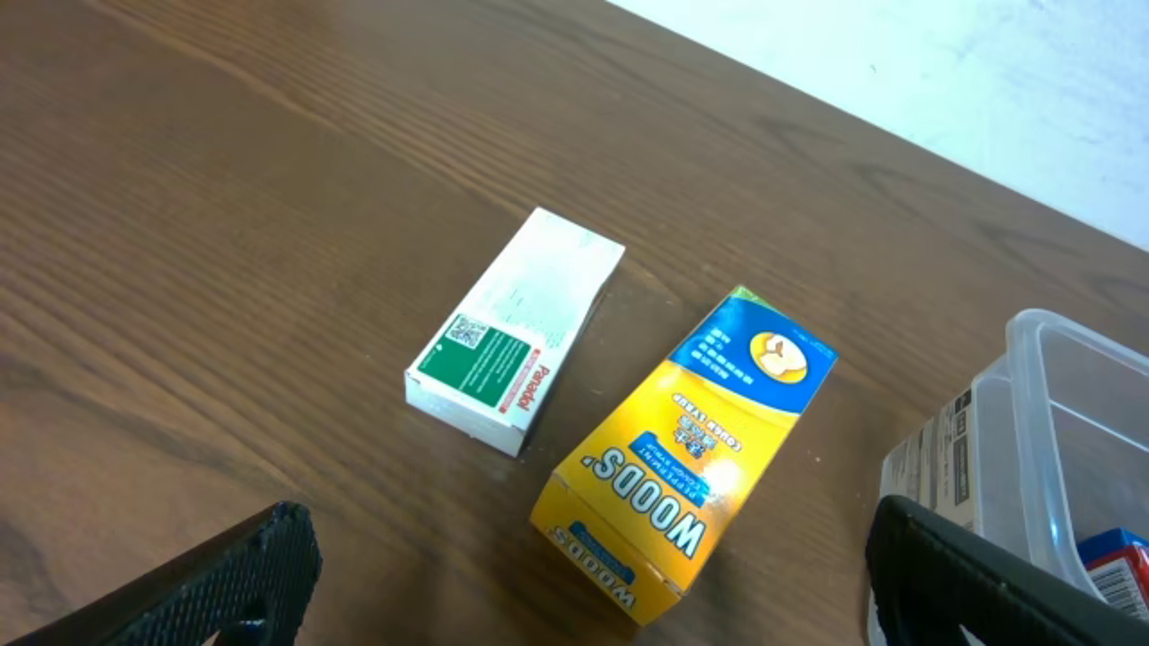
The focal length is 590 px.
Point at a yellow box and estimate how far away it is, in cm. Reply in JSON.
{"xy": [649, 490], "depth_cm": 19.8}
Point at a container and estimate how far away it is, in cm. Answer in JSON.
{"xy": [1024, 463], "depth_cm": 17.6}
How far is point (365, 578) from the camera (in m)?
0.196
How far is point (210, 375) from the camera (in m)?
0.226
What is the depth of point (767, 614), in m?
0.224
